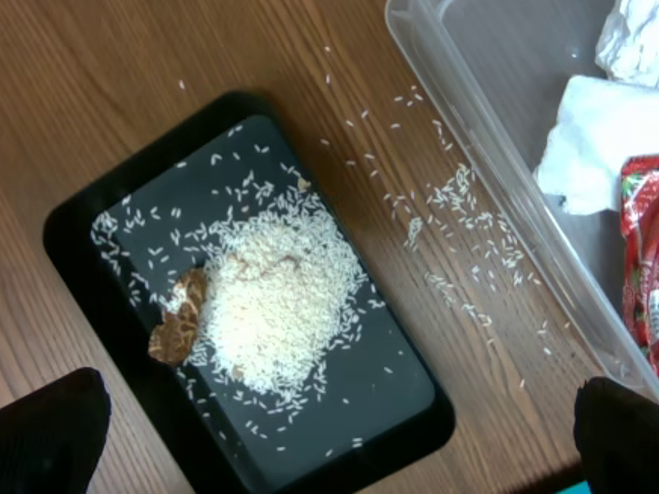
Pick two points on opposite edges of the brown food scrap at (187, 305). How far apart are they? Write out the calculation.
True size ≈ 6.8 cm
Edges: (161, 362), (203, 273)
Size in pixels = √((203 − 161)² + (362 − 273)²) = 98 px
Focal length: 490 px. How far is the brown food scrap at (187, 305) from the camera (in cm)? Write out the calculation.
Distance = focal length × true size ÷ size in pixels = 490 × 6.8 ÷ 98 = 34.0 cm
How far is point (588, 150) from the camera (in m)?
0.306
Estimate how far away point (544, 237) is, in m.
0.338
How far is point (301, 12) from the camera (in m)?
0.346
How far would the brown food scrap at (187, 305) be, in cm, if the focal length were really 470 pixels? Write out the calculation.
Distance = focal length × true size ÷ size in pixels = 470 × 6.8 ÷ 98 = 32.6 cm
